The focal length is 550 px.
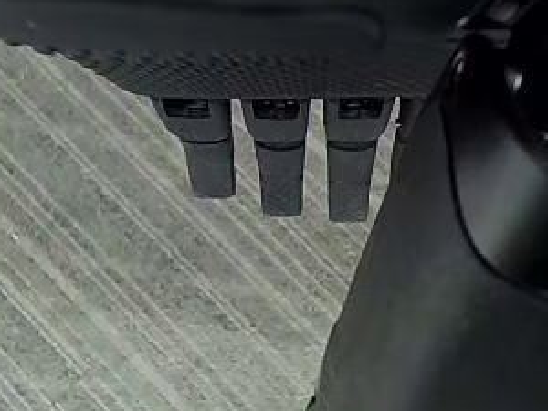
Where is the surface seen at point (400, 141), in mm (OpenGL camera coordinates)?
(34, 17, -145)

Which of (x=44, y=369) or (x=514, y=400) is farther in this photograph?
(x=44, y=369)

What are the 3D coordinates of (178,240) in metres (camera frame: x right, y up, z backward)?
(-0.097, -0.035, -0.586)

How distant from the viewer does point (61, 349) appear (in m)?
0.585

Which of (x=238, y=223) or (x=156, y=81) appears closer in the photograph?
(x=156, y=81)

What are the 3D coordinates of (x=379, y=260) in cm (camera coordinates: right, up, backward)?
(1.4, -0.7, -7.2)

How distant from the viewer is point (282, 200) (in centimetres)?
17.8

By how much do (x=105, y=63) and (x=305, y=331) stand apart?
19.83 inches

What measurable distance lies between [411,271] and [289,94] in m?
0.044

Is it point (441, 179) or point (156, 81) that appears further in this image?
point (156, 81)

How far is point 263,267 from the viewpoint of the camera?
572 millimetres

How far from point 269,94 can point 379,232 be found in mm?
36

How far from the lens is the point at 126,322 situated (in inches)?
22.89

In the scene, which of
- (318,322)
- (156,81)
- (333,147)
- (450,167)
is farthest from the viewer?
(318,322)

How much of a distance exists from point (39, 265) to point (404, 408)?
0.584m

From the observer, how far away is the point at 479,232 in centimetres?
5.5

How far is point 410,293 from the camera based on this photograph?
2.56 inches

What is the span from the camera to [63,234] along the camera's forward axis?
0.598 meters

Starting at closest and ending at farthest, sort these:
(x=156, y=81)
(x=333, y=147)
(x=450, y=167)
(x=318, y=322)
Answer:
(x=450, y=167) < (x=156, y=81) < (x=333, y=147) < (x=318, y=322)

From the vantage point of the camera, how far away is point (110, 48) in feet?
0.244

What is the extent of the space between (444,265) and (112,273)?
22.15 inches

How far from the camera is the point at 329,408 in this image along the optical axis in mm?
91

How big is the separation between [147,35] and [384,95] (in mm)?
40
